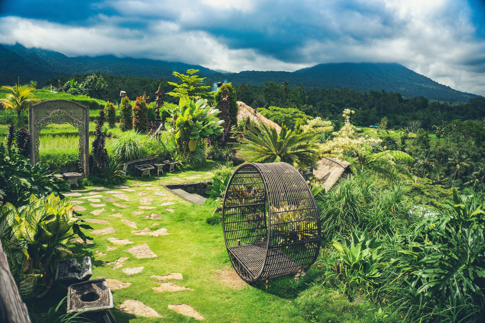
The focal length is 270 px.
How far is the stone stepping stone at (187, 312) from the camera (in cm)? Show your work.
Edge pixels: (167, 305), (203, 317)
Physical size ≈ 41.3 cm
Apparent size = √((203 - 167)² + (317 - 305)²) = 38 px
Depth = focal length × physical size / apparent size = 270 × 41.3 / 38 = 293.4 cm
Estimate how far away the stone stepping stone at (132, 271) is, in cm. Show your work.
Edge pixels: (121, 270), (143, 268)
Physical size ≈ 29.2 cm
Apparent size = √((143 - 121)² + (270 - 268)²) = 22 px
Depth = focal length × physical size / apparent size = 270 × 29.2 / 22 = 358.4 cm
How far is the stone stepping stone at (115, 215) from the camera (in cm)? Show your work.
Edge pixels: (108, 215), (121, 217)
Physical size ≈ 26.9 cm
Apparent size = √((121 - 108)² + (217 - 215)²) = 13 px
Depth = focal length × physical size / apparent size = 270 × 26.9 / 13 = 558.7 cm
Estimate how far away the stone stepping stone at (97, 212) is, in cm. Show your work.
Edge pixels: (91, 213), (104, 208)
Physical size ≈ 27.7 cm
Apparent size = √((104 - 91)² + (213 - 208)²) = 14 px
Depth = focal length × physical size / apparent size = 270 × 27.7 / 14 = 534.2 cm
